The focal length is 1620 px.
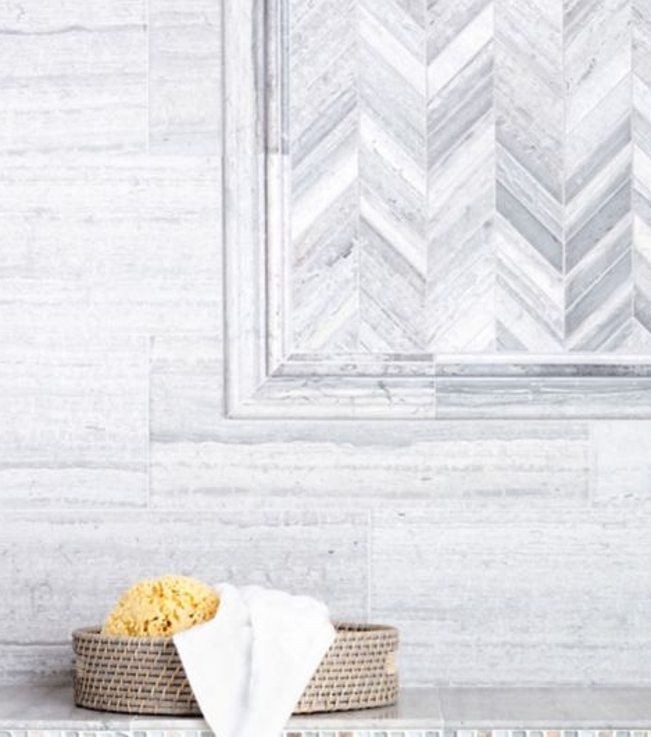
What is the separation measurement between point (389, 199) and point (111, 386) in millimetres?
464

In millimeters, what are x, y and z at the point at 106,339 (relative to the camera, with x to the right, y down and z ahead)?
(-304, -40, 2245)

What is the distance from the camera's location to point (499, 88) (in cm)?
225

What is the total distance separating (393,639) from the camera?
2.01 metres

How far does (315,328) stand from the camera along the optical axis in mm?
2241

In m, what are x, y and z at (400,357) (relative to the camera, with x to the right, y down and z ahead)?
(0.10, -0.02, 2.23)

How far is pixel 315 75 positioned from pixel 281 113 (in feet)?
0.24

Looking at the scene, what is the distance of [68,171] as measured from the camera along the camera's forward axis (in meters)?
2.26

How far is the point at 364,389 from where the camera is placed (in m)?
2.22

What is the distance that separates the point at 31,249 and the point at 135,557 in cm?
45

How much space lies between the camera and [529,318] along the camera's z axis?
223cm

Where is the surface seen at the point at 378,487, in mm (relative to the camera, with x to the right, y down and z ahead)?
(72, 164, 2220)

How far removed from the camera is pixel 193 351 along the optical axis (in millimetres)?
2236

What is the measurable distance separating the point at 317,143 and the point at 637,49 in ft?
1.52

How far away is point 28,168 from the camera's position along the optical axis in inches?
89.0

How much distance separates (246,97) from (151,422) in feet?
1.54

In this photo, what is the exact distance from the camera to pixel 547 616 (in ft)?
7.19

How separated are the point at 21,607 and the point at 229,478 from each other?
1.10 feet
